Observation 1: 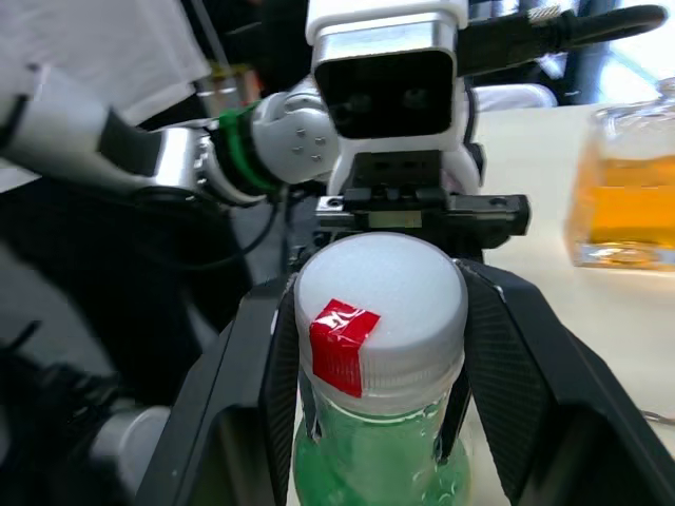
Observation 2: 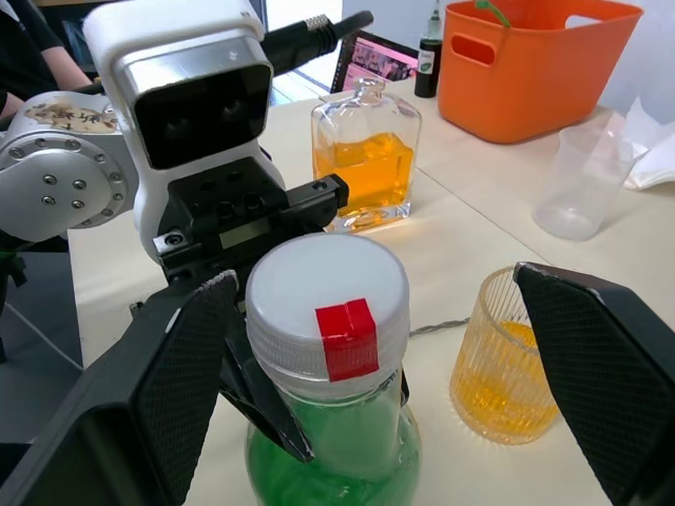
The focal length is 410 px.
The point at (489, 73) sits 53 cm from the camera.
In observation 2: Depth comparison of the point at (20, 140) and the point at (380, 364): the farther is the point at (20, 140).
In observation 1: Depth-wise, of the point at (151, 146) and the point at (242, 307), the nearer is the point at (242, 307).
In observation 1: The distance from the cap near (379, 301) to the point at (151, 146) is 27 cm.
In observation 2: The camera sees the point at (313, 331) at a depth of 8 cm.
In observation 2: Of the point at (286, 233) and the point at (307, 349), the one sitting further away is the point at (286, 233).
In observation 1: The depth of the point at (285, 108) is 25 cm.
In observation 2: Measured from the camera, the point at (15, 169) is 18 cm away.
